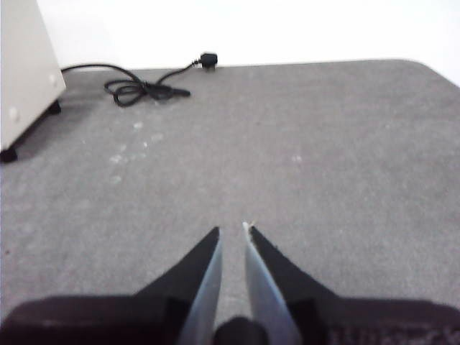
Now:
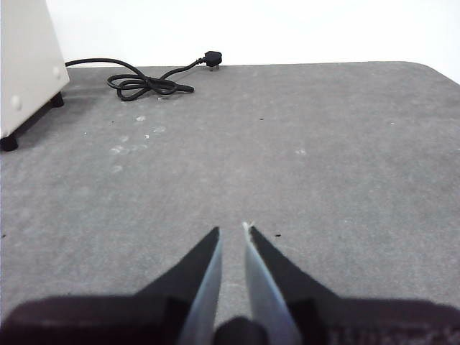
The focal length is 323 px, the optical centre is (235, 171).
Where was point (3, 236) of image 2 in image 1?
[7, 252]
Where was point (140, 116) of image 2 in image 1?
[137, 123]
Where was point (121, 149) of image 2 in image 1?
[119, 158]
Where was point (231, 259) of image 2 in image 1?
[229, 272]
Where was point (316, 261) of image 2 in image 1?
[312, 273]
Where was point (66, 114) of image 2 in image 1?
[64, 122]
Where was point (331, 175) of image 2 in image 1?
[327, 183]
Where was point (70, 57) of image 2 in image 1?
[65, 62]
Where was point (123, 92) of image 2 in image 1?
[119, 98]
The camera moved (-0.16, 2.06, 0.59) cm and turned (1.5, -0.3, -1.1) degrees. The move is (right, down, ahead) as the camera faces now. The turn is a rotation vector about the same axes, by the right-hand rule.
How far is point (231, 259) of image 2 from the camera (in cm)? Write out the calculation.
In image 1: (229, 272)
Lens distortion: small
Without the rotation = (229, 272) rotated by (-1.5, 0.3, 1.1) degrees = (229, 281)
Shift in y = 281 - 259 = 22 px
Pixels from centre = 281 - 171 = 110 px
Depth = (focal length * move down - pixels from centre * move ahead) / shift = (323 * 2.06 - 110 * 0.59) / 22 = (665.38 - 64.9) / 22 = 600.48 / 22 = 27.3 cm
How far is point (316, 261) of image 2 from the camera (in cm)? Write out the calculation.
In image 1: (312, 273)
Lens distortion: small
Without the rotation = (312, 273) rotated by (-1.5, 0.3, 1.1) degrees = (312, 284)
Shift in y = 284 - 261 = 23 px
Pixels from centre = 284 - 171 = 113 px
Depth = (focal length * move down - pixels from centre * move ahead) / shift = (323 * 2.06 - 113 * 0.59) / 23 = (665.38 - 66.67) / 23 = 598.71 / 23 = 26.0 cm
